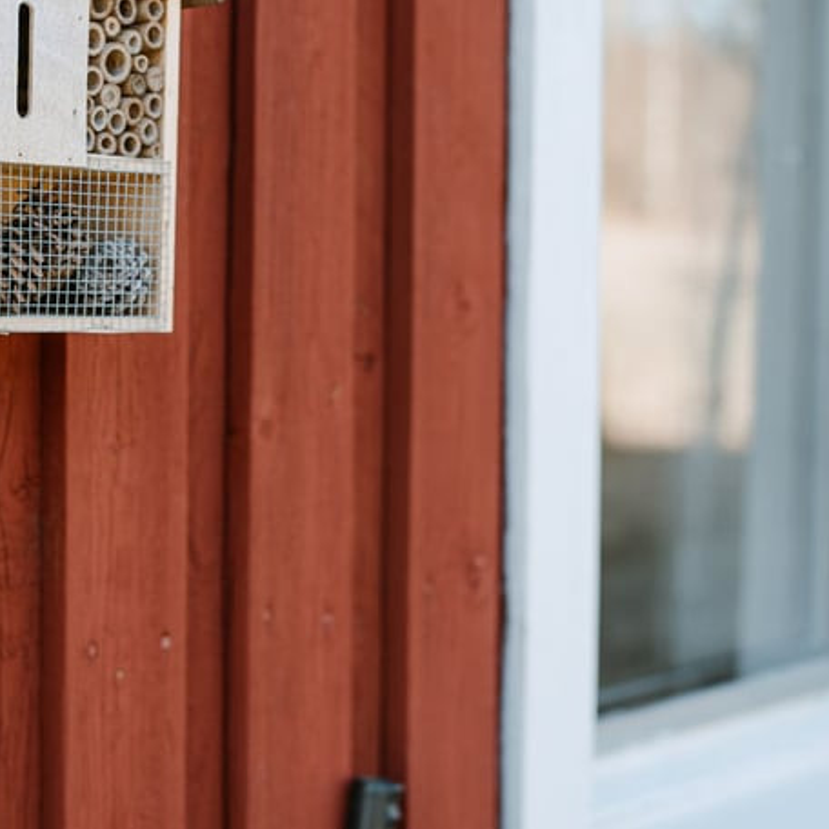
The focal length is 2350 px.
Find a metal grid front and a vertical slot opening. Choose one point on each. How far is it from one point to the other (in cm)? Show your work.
Metal grid front: at (0, 242), depth ≈ 138.9 cm
Vertical slot opening: at (24, 59), depth ≈ 140.1 cm
Gap across the image ≈ 11.1 cm
Depth gap = 140.1 − 138.9 = 1.2 cm
Straight-line distance = √(gap across the image² + depth gap²) = √(11.1² + 1.2²) = 11.2 cm
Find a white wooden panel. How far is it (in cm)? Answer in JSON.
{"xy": [2, 68], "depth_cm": 137.4}
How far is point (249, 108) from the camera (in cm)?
166.2
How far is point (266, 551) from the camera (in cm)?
169.0
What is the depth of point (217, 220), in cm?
166.5
